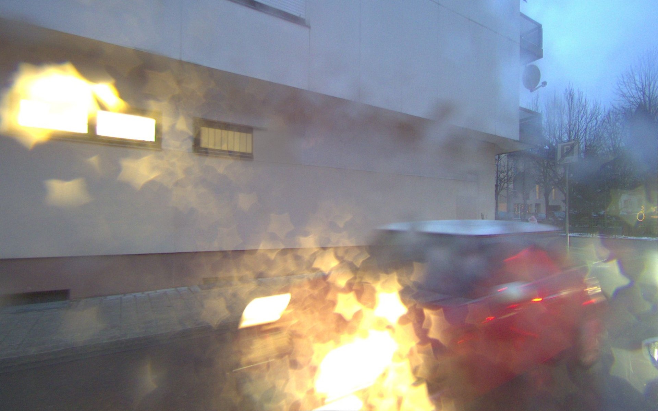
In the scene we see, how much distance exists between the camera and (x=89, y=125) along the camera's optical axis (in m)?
5.71

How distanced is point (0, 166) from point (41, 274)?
5.47 ft

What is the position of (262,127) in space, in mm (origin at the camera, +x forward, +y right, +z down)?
(7340, -1497, -1684)

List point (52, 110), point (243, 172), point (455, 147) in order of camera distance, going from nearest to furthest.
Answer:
point (52, 110) → point (243, 172) → point (455, 147)

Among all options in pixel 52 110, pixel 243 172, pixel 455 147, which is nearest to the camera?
pixel 52 110

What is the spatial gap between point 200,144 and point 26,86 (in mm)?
2658

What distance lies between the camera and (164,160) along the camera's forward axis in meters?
6.28

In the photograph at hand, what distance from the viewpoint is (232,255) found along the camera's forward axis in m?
6.93

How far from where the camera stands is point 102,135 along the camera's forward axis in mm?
5800

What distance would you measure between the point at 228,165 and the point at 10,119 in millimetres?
3336

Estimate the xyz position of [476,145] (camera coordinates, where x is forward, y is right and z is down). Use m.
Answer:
(11.18, 4.80, -2.00)

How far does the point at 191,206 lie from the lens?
650 centimetres

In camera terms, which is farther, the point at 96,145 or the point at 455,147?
the point at 455,147

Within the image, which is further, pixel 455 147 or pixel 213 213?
pixel 455 147

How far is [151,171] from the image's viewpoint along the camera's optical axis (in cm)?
615

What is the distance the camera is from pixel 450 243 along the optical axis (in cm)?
374

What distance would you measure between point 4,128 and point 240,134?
367 centimetres

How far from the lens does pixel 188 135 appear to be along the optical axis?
6523 millimetres

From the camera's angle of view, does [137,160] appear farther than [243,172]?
No

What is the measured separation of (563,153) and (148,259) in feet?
47.0

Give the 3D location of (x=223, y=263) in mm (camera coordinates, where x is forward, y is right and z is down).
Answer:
(6841, -2189, 1089)

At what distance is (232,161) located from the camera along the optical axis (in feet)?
22.7

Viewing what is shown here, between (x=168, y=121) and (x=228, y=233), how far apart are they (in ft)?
7.64
